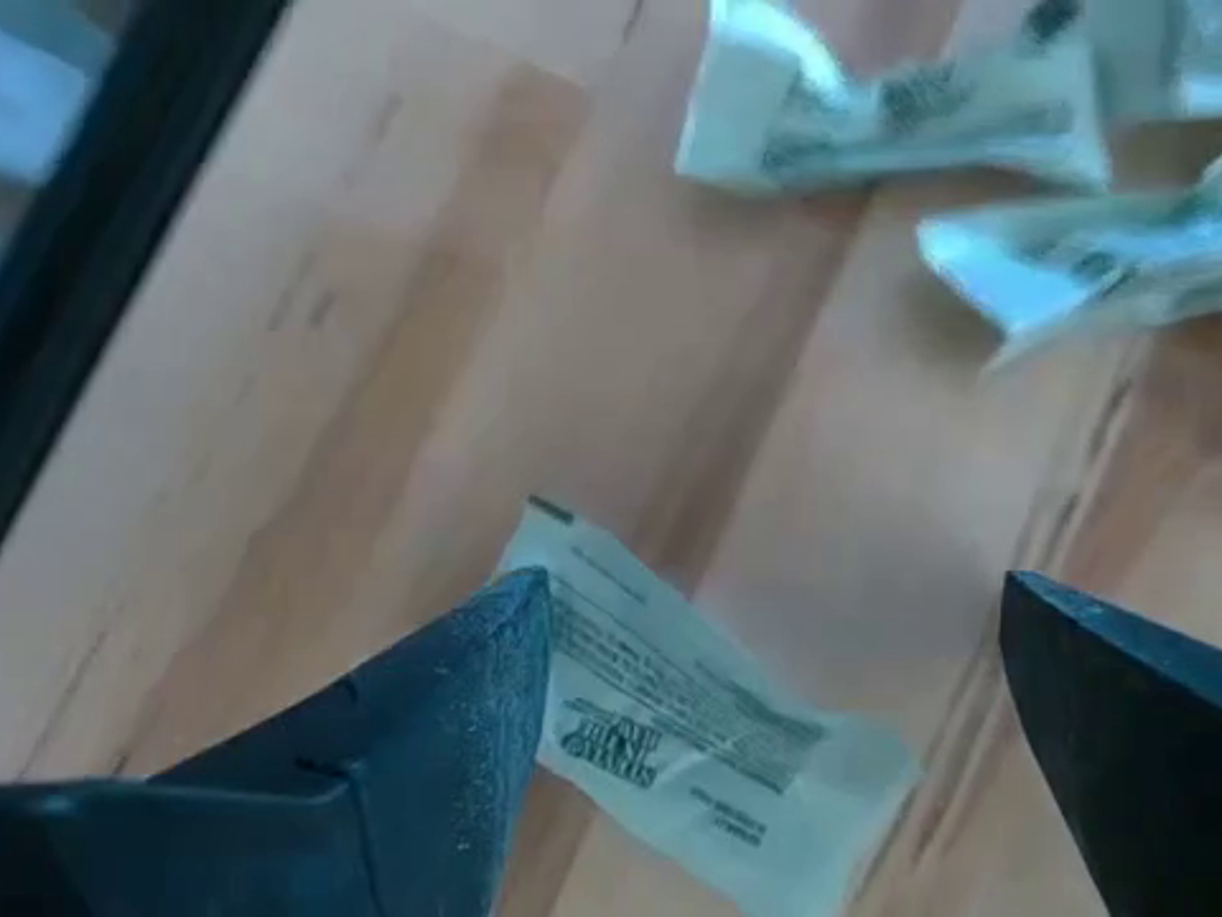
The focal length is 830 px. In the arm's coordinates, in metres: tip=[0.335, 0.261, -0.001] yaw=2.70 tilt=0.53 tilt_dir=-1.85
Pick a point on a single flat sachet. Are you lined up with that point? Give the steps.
Single flat sachet: pixel (683, 709)
Going straight down, the gripper lands at: (789, 600)
Gap right in the picture: about -0.014 m
Gap up in the picture: about -0.014 m
Picture right, in the arm's axes = (cos(yaw), sin(yaw)) = (cos(2.70), sin(2.70)) = (-0.904, 0.427)
Picture up, in the arm's axes = (-sin(yaw), cos(yaw)) = (-0.427, -0.904)
Move = gap right * picture right + gap up * picture up = -0.014 * (-0.904, 0.427) + (-0.014) * (-0.427, -0.904) = (0.019, 0.007) m
Target = tip + move = (0.335, 0.261) + (0.019, 0.007) = (0.354, 0.268) m
Distance to move = sqrt(0.019^2 + 0.007^2) = 0.02025 m
Lined up (within 0.02 m)? 0.02025 >= 0.02, so no
